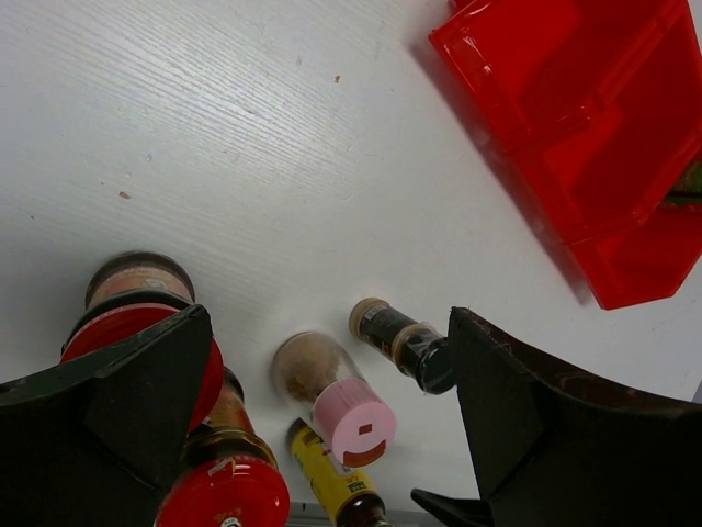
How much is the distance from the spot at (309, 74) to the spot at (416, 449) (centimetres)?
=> 36.9 centimeters.
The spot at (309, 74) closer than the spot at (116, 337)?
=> No.
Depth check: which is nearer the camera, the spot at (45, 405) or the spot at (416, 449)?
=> The spot at (45, 405).
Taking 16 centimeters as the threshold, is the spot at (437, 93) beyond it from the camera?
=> Yes.
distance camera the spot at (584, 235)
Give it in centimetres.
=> 41.3 centimeters.
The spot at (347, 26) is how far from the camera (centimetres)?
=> 31.6 centimeters.
